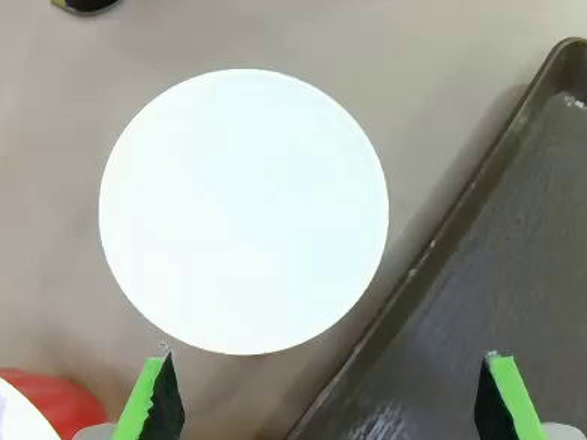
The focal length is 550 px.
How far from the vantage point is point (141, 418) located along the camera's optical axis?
111 mm

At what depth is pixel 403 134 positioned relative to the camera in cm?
26.8

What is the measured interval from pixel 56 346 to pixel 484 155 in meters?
0.23

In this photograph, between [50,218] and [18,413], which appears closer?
[18,413]

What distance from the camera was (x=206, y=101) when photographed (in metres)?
0.21

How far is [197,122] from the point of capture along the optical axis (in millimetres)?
209

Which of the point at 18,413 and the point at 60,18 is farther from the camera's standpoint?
the point at 60,18

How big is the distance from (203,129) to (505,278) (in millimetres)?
163

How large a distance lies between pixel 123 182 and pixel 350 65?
0.13 metres

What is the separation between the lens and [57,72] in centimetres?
25.9

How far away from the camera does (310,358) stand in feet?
0.81

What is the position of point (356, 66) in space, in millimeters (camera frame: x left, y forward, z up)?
(-32, 272, 79)

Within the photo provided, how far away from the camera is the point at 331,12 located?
276 millimetres

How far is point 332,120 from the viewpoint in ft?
0.69

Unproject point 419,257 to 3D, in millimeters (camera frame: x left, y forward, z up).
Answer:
(-55, 232, -16)

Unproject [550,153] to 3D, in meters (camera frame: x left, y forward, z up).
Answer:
(-0.139, 0.272, 0.036)

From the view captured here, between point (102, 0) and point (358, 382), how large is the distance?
22.9 cm

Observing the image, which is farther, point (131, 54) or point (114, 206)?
point (131, 54)

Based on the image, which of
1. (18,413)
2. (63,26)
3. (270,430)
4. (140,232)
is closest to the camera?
(18,413)

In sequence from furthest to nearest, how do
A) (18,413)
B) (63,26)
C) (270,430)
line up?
(63,26) > (270,430) > (18,413)

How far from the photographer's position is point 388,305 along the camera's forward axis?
230 millimetres

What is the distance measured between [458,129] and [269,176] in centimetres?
11.8

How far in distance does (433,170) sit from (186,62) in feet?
0.45
